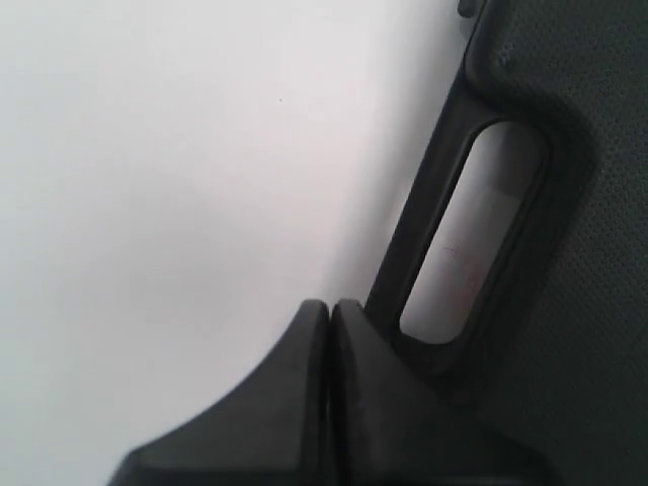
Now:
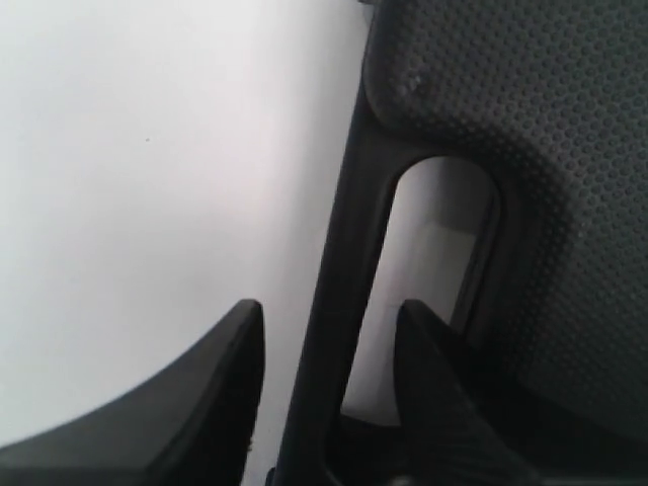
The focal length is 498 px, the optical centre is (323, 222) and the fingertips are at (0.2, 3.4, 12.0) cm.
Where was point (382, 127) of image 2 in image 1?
[474, 90]
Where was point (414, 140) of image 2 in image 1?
[495, 103]
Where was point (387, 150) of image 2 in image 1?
[472, 110]
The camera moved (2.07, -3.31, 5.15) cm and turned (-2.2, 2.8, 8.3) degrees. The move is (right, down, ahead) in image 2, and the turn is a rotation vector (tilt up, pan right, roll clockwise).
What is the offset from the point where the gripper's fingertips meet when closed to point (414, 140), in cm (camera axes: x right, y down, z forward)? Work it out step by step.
Same point in image 1: (495, 103)
Lens distortion: small
Corrected for the turn = (495, 103) rotated by (2.2, -2.8, -8.3) degrees = (450, 63)
Disparity in y = 63 - 140 = -77 px
Pixels from centre = 63 - 222 = -159 px
Depth = (focal length * move down - pixels from centre * move ahead) / disparity = (498 * (-3.31) - (-159) * 5.15) / (-77) = (-1648.38 - (-818.85)) / (-77) = -829.53 / (-77) = 10.8 cm
Right of the camera = (x - centre x) * depth / focal length = (414 - 323) * 10.8 / 498 = 2.0 cm
Down from the camera = (y - centre y) * depth / focal length = (140 - 222) * 10.8 / 498 = -1.8 cm
From the fingertips = (right, down, depth) - fingertips = (2.0, -1.8, 10.8) - (0.2, 3.4, 12.0) = (1.8, -5.2, -1.2) cm
Between the fingers? no
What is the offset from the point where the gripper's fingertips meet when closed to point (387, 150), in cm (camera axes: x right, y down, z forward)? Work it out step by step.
Same point in image 1: (472, 110)
Lens distortion: small
Corrected for the turn = (472, 110) rotated by (2.2, -2.8, -8.3) degrees = (428, 73)
Disparity in y = 73 - 150 = -77 px
Pixels from centre = 73 - 222 = -149 px
Depth = (focal length * move down - pixels from centre * move ahead) / disparity = (498 * (-3.31) - (-149) * 5.15) / (-77) = (-1648.38 - (-767.35)) / (-77) = -881.03 / (-77) = 11.4 cm
Right of the camera = (x - centre x) * depth / focal length = (387 - 323) * 11.4 / 498 = 1.5 cm
Down from the camera = (y - centre y) * depth / focal length = (150 - 222) * 11.4 / 498 = -1.6 cm
From the fingertips = (right, down, depth) - fingertips = (1.5, -1.6, 11.4) - (0.2, 3.4, 12.0) = (1.3, -5.0, -0.6) cm
Between the fingers? no
